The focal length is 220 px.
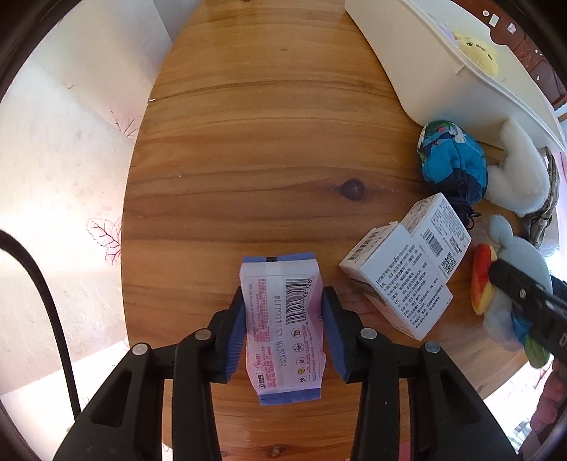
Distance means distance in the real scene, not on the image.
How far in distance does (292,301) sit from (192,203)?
8.7 cm

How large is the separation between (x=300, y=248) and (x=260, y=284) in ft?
0.12

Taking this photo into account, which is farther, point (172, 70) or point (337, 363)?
point (172, 70)

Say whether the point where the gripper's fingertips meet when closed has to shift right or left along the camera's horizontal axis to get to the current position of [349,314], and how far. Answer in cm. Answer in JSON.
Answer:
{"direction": "right", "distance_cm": 2.9}

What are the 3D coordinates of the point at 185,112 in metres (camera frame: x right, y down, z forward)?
(-0.068, -0.086, 0.123)

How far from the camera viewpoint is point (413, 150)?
143 millimetres

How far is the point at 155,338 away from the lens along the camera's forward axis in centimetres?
12.3

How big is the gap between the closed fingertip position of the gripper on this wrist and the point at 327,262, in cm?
3.4

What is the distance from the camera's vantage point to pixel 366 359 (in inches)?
2.58

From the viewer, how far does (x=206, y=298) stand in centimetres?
12.8

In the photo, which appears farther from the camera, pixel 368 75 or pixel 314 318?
pixel 368 75

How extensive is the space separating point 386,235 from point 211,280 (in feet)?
0.34

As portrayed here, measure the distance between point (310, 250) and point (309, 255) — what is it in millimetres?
15

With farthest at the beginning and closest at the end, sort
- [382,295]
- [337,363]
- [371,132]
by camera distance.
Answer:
[371,132] > [382,295] > [337,363]

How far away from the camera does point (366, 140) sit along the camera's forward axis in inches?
5.33

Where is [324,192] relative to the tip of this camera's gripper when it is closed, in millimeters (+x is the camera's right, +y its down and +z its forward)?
(26, -62, 0)

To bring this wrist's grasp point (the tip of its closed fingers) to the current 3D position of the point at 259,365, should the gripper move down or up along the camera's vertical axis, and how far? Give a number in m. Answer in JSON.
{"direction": "down", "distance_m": 0.031}

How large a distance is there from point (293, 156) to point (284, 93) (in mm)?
52

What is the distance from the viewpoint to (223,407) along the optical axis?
0.12 meters

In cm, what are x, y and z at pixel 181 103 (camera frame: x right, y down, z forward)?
(-7.3, -9.6, 12.3)

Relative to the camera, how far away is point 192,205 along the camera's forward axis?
13.1 centimetres

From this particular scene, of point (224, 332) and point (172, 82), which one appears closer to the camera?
point (224, 332)

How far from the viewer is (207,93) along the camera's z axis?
0.12 metres

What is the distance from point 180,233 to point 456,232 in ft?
0.58

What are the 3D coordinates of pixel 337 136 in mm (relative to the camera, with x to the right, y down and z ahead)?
(37, -67, 133)

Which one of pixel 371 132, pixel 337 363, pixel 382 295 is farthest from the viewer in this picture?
pixel 371 132

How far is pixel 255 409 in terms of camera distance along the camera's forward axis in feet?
0.41
